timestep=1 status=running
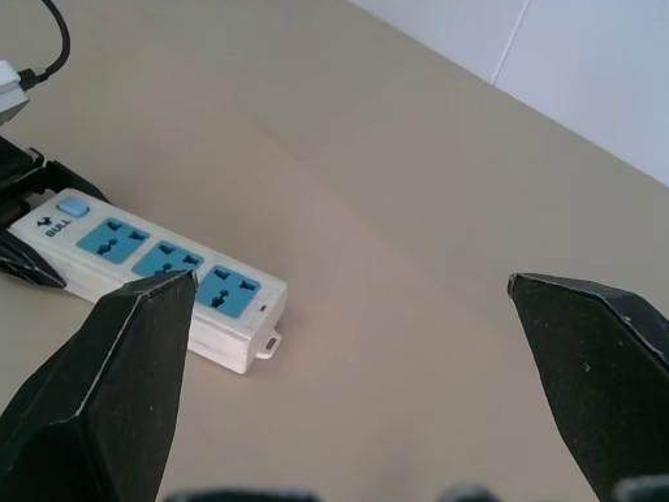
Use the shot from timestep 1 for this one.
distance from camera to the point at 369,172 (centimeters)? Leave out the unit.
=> 51.3
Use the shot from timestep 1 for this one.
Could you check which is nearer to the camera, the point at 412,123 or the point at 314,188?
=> point at 314,188
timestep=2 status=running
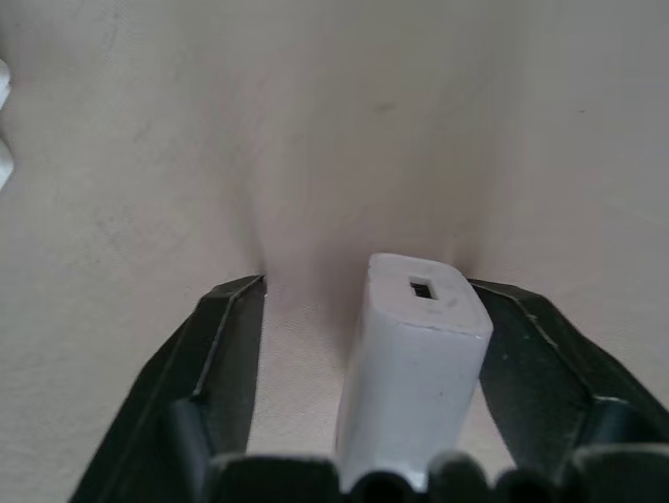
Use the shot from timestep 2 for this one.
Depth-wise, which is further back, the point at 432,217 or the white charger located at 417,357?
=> point at 432,217
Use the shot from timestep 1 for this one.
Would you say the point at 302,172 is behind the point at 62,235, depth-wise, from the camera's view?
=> yes
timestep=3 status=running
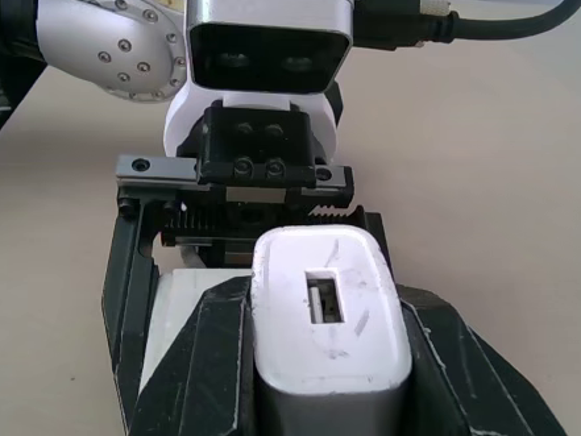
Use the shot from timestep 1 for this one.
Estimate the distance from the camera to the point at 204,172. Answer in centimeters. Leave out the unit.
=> 45.1
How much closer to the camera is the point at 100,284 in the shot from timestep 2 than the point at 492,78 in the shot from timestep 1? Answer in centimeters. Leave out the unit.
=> 61.9
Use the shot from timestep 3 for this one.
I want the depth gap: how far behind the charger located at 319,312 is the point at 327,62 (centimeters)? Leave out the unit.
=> 6.9
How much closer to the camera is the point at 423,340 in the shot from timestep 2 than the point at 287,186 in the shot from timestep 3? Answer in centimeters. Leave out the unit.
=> 9.1
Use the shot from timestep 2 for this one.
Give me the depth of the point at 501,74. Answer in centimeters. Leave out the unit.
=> 9.2
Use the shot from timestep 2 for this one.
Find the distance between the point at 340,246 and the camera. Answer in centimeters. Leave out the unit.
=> 10.6
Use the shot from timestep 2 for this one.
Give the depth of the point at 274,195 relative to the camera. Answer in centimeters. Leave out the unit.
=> 10.3
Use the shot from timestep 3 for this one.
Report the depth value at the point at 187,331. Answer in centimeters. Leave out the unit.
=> 7.2
